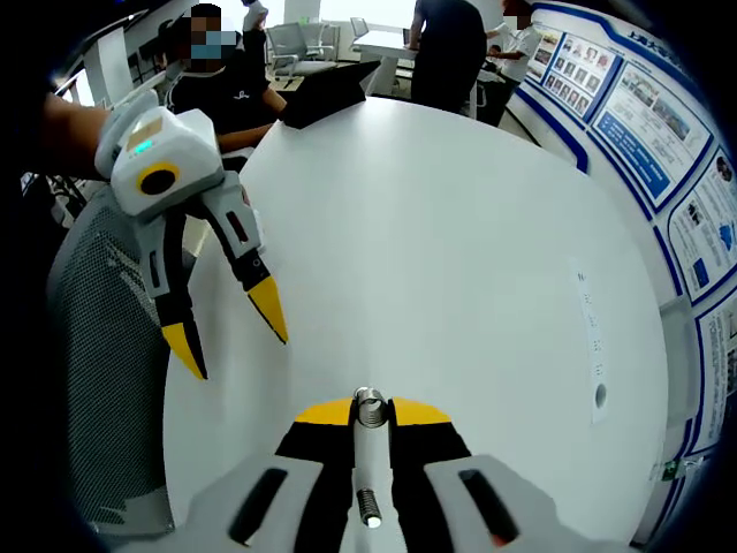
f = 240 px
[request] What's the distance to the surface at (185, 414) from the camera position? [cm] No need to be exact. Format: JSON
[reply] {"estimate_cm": 17}
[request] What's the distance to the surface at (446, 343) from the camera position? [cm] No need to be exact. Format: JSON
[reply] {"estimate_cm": 24}
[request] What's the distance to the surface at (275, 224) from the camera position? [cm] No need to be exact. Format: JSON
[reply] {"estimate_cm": 28}
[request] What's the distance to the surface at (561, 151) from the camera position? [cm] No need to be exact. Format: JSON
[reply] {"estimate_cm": 178}
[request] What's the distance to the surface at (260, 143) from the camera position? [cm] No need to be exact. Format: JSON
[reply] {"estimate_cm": 36}
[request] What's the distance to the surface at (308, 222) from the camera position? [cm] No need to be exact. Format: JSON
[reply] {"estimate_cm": 28}
